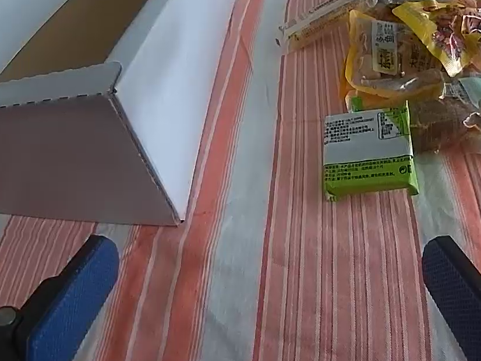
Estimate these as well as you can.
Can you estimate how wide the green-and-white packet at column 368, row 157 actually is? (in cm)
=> 5.4
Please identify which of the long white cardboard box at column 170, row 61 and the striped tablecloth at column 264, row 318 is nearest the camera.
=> striped tablecloth
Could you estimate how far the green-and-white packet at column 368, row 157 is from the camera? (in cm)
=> 20.0
